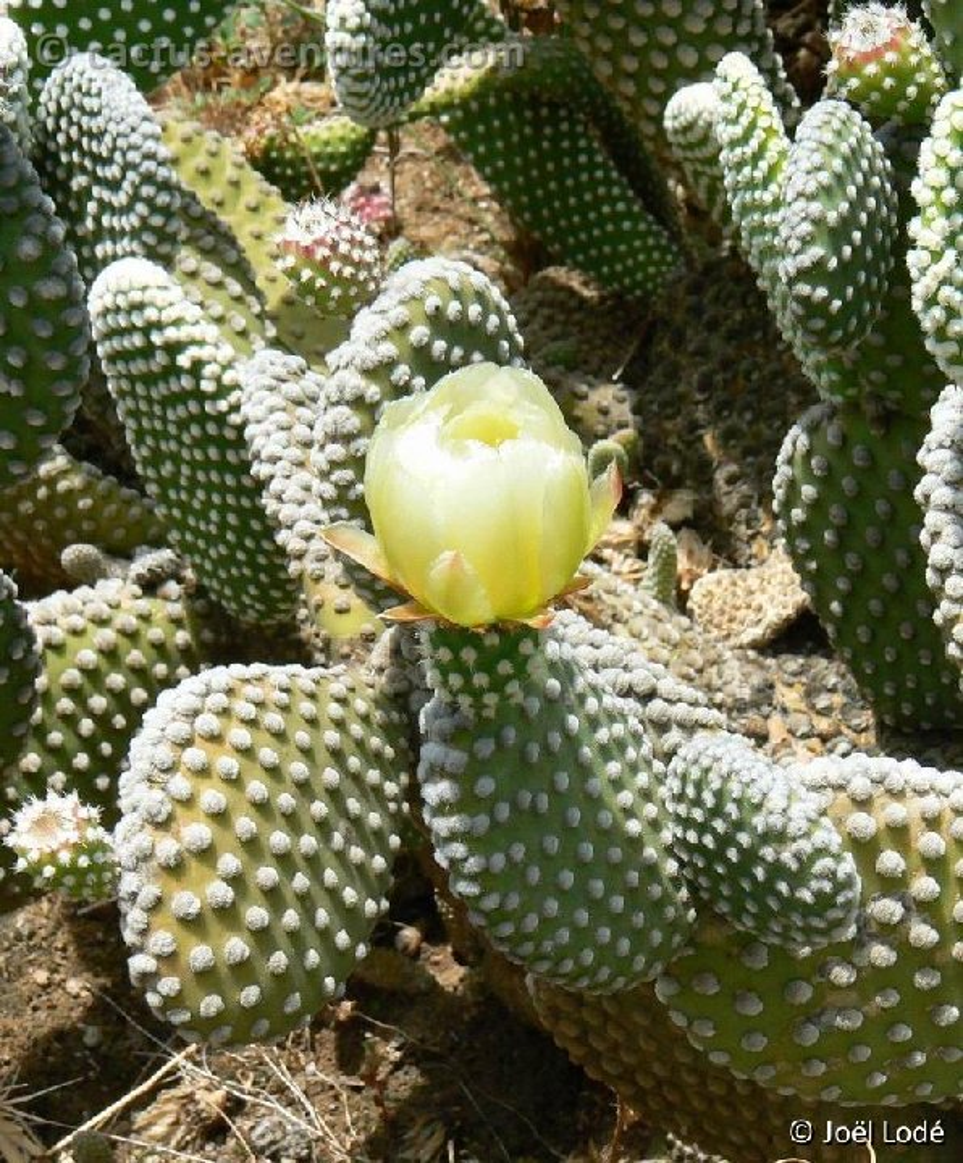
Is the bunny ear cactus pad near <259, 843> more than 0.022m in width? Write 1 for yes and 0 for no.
1
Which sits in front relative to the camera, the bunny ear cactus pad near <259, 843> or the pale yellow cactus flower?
Looks like the pale yellow cactus flower.
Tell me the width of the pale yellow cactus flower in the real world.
0.044m
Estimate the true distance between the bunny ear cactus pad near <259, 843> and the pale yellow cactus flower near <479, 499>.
Just about 0.099m.
